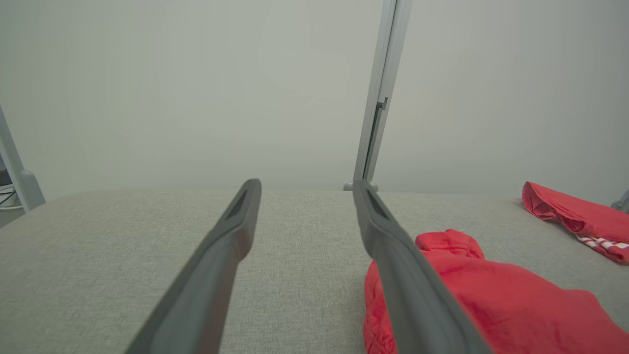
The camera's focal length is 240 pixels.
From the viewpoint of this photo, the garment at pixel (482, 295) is 170 millimeters away.
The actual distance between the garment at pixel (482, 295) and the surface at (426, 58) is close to 617 millimeters.
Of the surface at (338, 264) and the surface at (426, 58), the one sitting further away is the surface at (426, 58).
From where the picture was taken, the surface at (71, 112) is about 626 millimeters away.
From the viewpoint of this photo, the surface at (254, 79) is 619 millimeters away.
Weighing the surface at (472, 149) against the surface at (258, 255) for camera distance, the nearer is the surface at (258, 255).
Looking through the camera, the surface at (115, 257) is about 263 millimeters away.
